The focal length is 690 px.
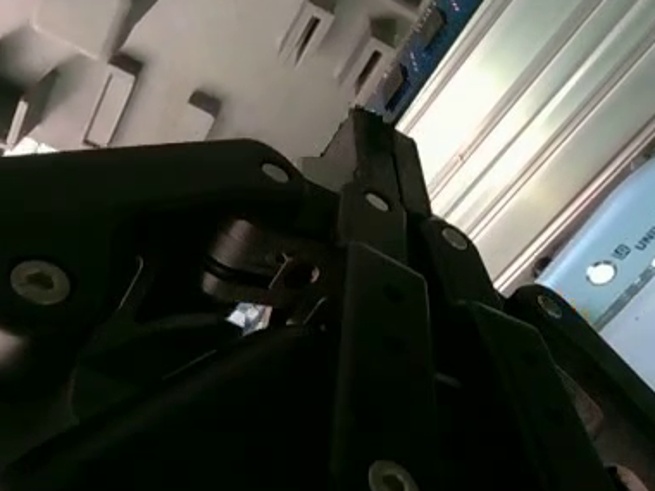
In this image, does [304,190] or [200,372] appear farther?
[304,190]

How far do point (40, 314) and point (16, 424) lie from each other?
0.46 inches

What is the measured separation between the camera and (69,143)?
400mm

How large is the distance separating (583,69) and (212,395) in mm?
351

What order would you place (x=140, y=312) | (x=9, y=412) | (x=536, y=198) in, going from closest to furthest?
1. (x=9, y=412)
2. (x=140, y=312)
3. (x=536, y=198)

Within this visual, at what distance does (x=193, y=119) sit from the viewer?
376mm

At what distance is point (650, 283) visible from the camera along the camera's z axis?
1.350 feet

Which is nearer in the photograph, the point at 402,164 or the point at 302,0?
the point at 402,164

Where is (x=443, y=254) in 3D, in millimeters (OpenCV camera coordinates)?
(21, 1, 124)

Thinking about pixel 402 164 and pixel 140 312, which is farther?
pixel 402 164

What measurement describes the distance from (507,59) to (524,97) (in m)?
0.03

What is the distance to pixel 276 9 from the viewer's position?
1.150 feet

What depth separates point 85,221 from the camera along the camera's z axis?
0.09m

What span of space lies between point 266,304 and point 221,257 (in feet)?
0.04

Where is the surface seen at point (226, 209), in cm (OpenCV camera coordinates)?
(-1.6, -0.6, 10.8)

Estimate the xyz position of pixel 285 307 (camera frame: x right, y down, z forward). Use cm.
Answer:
(-0.7, 1.0, 11.6)

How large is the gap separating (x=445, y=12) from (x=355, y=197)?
67 millimetres

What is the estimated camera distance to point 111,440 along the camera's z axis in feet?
0.22

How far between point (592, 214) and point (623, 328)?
90mm

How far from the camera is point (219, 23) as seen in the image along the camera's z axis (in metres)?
0.35

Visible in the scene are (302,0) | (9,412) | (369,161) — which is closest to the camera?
(9,412)

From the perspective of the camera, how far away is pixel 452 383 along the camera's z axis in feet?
0.33

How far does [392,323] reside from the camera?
0.299 feet
